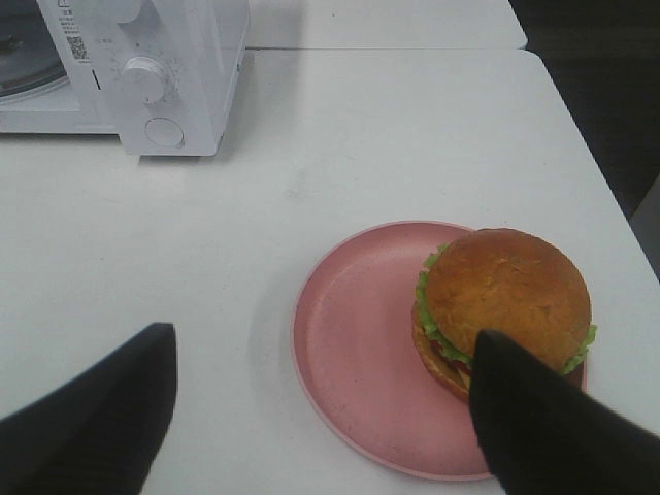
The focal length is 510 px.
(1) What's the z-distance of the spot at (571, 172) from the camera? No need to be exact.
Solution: ~0.52 meters.
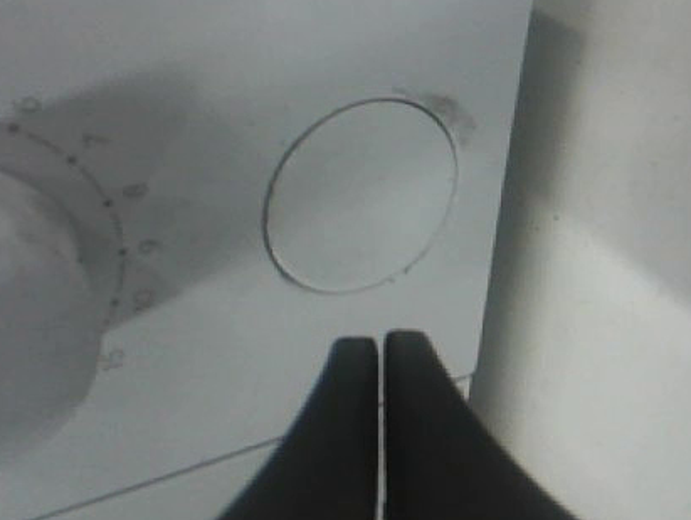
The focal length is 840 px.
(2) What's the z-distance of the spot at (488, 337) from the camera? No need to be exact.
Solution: ~0.18 meters.
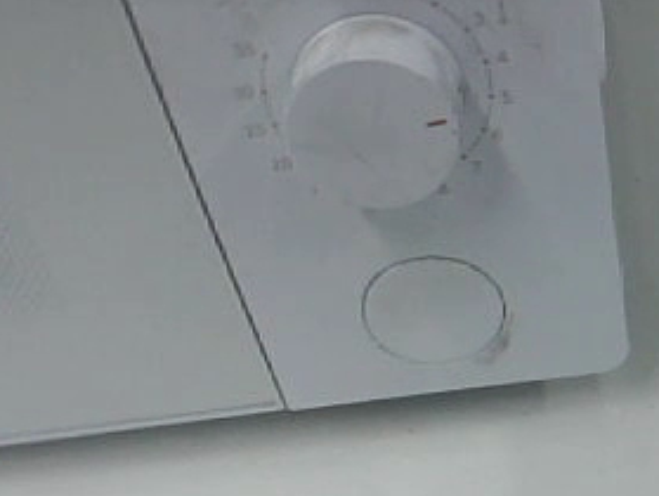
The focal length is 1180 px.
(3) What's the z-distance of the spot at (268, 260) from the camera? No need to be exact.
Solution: ~0.28 meters.
